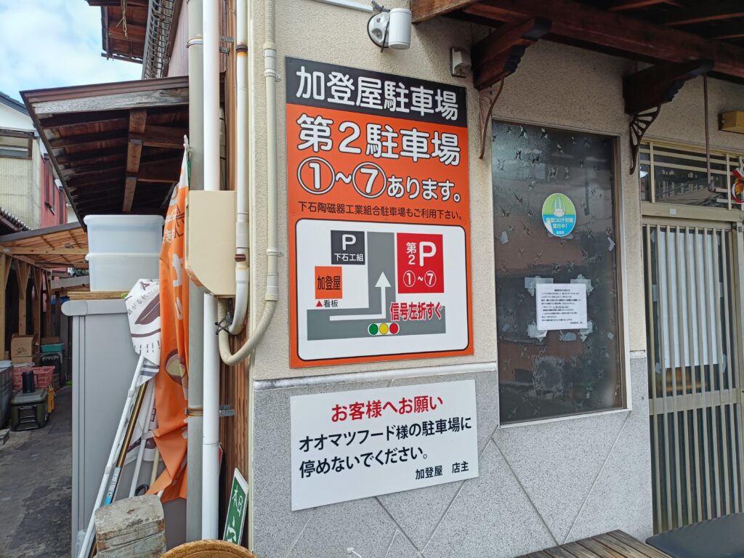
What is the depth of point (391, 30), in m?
2.011
